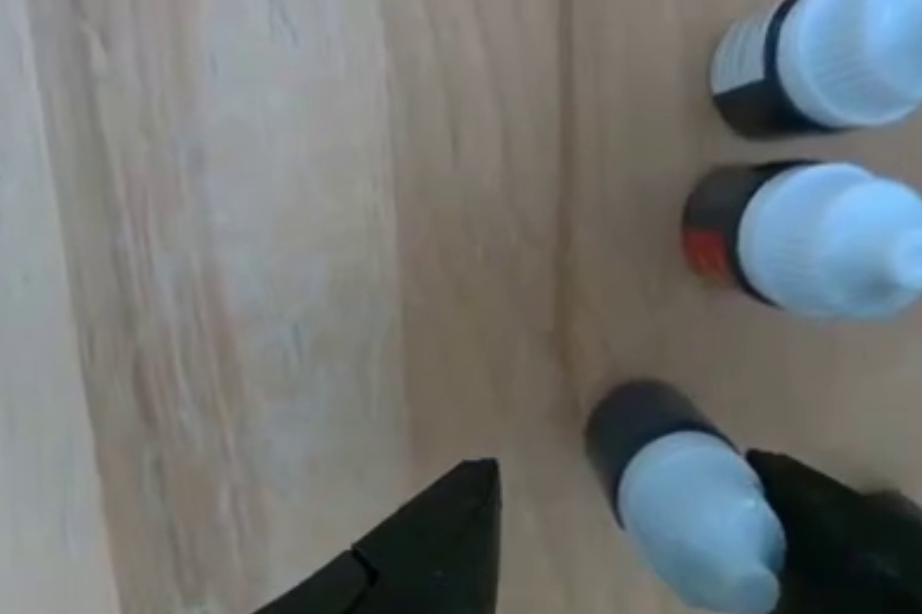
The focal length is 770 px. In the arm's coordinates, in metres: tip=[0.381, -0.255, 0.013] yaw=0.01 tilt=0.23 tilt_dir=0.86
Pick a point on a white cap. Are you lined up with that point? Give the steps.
White cap: at (842, 250)
Spot straight below the gripper: (617, 474)
Error right in the image ≈ 0.015 m
Error up in the image ≈ 0.033 m
Image right, in the arm's axes = (cos(yaw), sin(yaw)) = (cos(0.01), sin(0.01)) = (1.000, 0.010)
Image up, in the arm's axes = (-sin(yaw), cos(yaw)) = (-0.010, 1.000)
Move = error right × image right + error up × image up = 0.015 × (1.000, 0.010) + 0.033 × (-0.010, 1.000) = (0.015, 0.033) m
Target = tip + move = (0.381, -0.255) + (0.015, 0.033) = (0.396, -0.222) m
Length of the move = √(0.015² + 0.033²) = 0.036 m
Lined up (within 0.02 m)? 0.036 ≥ 0.02, so no
